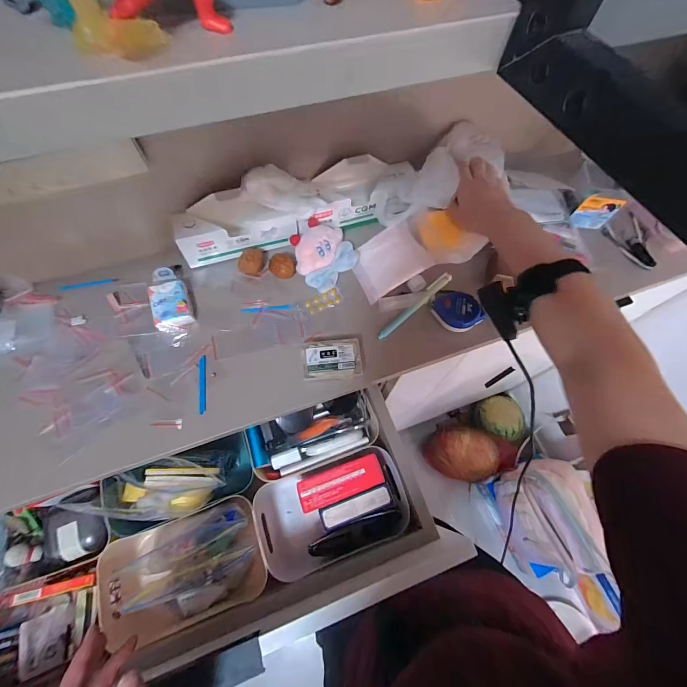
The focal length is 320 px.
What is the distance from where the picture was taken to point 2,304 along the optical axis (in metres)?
0.457

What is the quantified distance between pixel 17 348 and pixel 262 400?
0.331 m

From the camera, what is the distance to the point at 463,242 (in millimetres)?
478

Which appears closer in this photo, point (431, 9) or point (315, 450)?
point (431, 9)

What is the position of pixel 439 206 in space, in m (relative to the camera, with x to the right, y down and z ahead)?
(0.145, -0.205, 0.487)

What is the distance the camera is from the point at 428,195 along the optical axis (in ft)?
1.570

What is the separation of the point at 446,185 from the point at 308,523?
22.08 inches

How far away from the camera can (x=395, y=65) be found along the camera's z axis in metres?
0.130

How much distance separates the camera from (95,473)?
0.379 m

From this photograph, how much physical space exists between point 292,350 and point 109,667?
34.4cm

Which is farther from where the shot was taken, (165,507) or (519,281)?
(165,507)

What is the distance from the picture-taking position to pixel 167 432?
402 millimetres

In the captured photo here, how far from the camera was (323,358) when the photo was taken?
0.428 m

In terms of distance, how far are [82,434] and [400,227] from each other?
505mm

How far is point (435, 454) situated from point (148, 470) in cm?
111.6

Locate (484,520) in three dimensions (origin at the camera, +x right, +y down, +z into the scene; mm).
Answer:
(548, 687, 1260)

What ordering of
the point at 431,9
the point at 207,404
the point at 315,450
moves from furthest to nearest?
the point at 315,450 > the point at 207,404 > the point at 431,9

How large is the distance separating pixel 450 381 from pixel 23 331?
1.154 metres

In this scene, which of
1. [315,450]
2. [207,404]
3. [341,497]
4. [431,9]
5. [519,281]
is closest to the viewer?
[431,9]

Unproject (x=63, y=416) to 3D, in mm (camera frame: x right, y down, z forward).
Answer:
(-348, 91, 403)

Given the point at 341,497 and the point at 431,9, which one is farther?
the point at 341,497

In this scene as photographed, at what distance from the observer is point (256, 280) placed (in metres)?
0.500

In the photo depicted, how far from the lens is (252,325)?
1.526 ft
